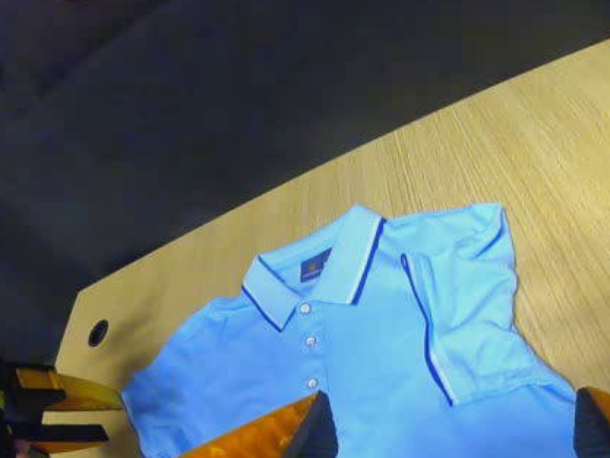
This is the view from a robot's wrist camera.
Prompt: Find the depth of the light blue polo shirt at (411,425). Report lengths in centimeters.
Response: Roughly 28.9 cm

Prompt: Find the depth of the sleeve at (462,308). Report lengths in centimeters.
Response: Roughly 31.9 cm

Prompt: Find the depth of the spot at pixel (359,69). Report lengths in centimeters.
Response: Roughly 47.4 cm

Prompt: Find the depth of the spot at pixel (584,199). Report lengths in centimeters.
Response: Roughly 32.8 cm

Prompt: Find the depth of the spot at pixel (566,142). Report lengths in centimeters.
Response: Roughly 37.9 cm

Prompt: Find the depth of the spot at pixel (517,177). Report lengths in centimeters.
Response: Roughly 39.1 cm

